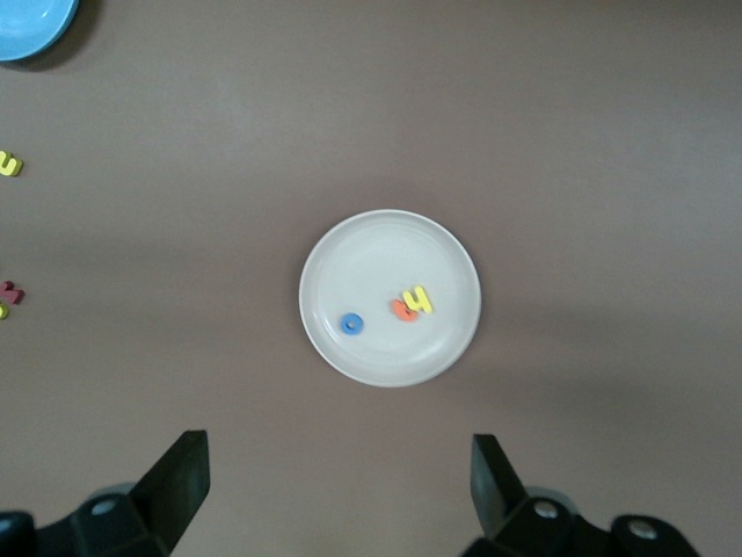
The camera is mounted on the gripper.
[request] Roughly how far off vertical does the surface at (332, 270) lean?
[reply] about 76 deg
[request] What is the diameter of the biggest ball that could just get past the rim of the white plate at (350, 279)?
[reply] about 190 millimetres
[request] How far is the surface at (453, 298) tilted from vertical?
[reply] about 73 deg
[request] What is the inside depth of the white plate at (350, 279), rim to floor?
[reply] about 19 millimetres
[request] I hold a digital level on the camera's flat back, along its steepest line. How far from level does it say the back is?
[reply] about 12 deg
